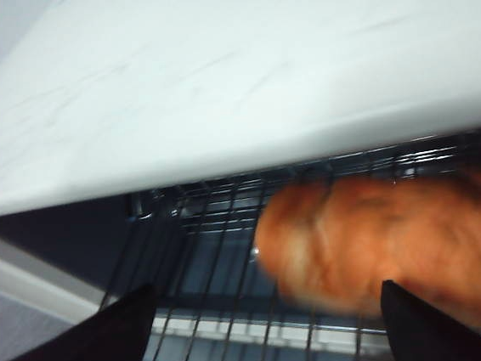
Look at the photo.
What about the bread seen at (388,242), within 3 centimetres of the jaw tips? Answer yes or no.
no
